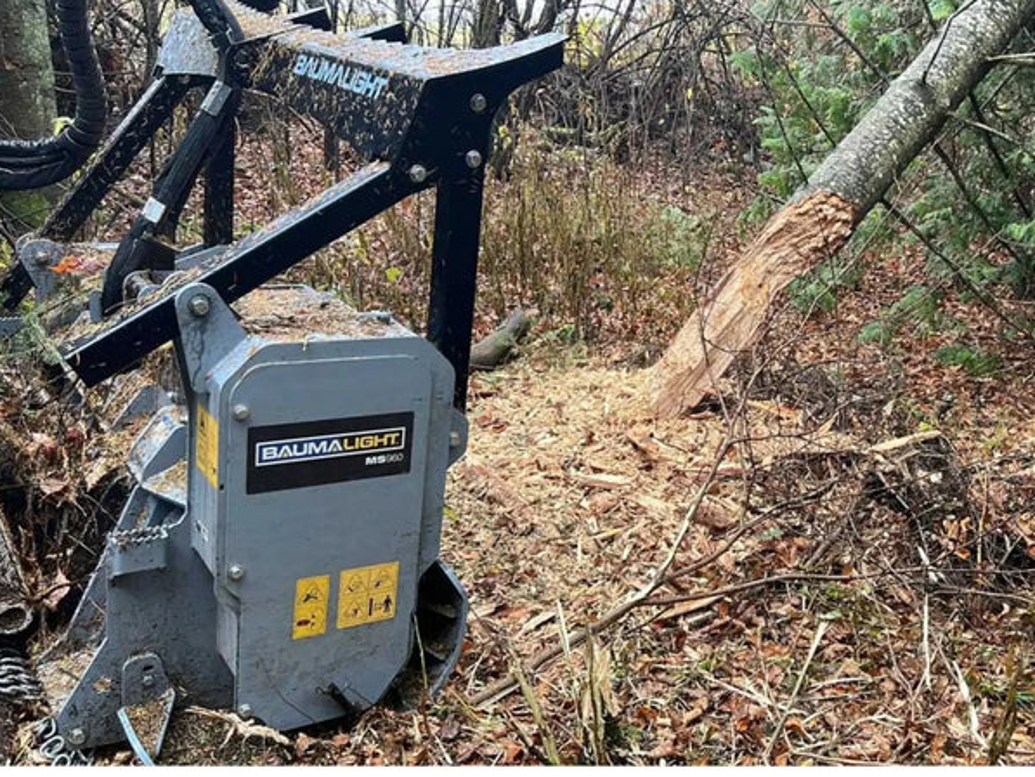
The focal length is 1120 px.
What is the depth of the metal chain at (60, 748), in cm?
221.9
